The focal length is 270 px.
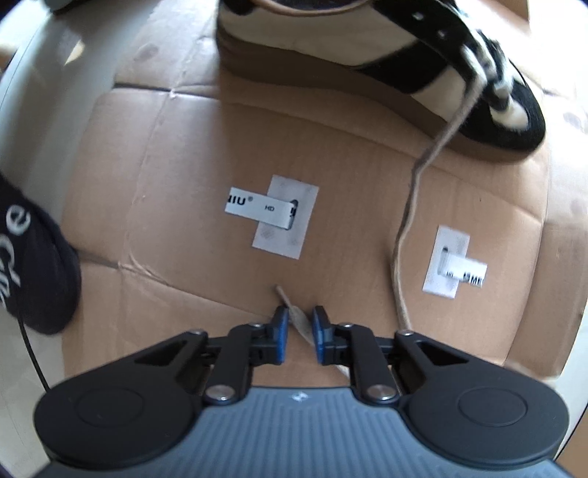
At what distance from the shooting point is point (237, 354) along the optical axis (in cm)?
7.3

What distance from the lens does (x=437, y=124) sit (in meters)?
0.131

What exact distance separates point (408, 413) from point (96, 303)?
0.184m

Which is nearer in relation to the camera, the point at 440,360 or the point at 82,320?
the point at 440,360

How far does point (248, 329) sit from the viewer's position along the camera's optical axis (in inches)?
3.65

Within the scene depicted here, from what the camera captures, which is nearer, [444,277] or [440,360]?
[440,360]

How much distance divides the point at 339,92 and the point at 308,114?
0.079 feet

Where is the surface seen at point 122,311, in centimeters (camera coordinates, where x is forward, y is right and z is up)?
(14.1, -11.3, -4.1)

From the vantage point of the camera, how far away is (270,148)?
140mm

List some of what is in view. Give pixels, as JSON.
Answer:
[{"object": "black-and-white sneaker", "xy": [367, 48]}]

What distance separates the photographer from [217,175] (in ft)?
0.457

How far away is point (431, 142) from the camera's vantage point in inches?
5.65

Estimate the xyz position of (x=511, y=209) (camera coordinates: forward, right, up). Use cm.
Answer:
(15.0, 14.6, 2.5)

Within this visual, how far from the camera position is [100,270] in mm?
139

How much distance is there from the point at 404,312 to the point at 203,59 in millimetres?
197

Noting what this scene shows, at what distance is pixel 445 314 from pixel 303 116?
145mm

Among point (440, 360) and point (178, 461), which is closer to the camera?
point (178, 461)

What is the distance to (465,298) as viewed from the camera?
0.495 feet
